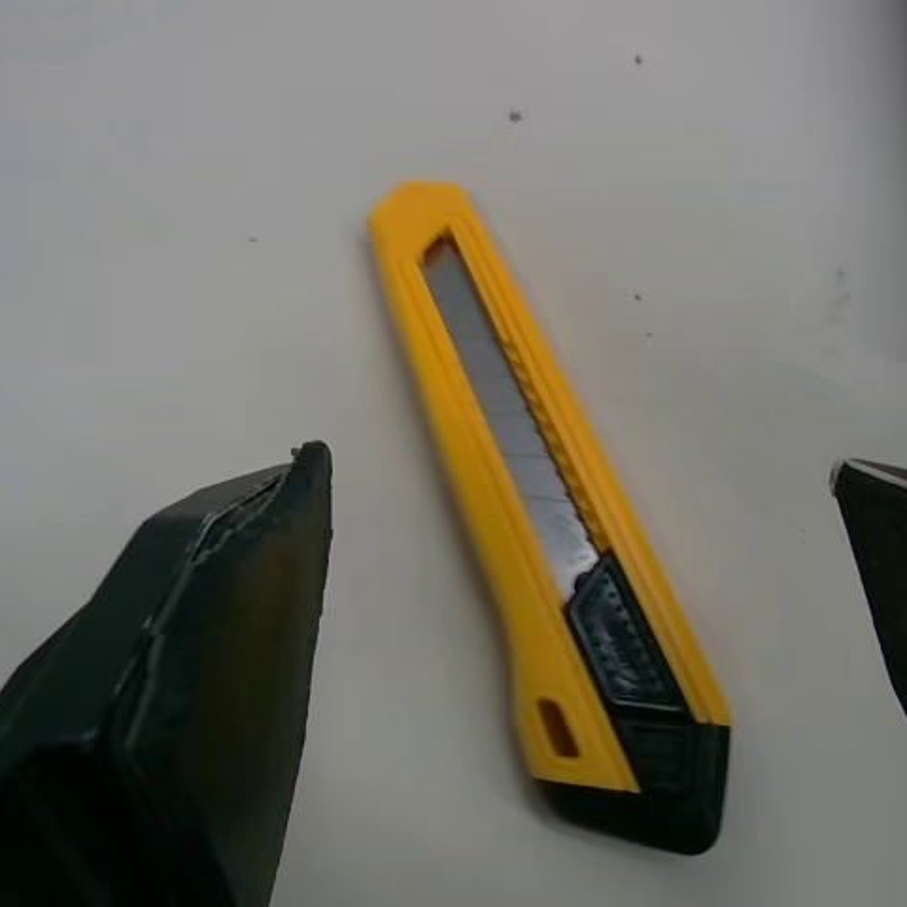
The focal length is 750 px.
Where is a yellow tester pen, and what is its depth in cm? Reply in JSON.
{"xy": [620, 713], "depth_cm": 13.0}
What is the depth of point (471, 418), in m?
0.15
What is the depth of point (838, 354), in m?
0.16
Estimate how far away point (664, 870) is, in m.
0.12
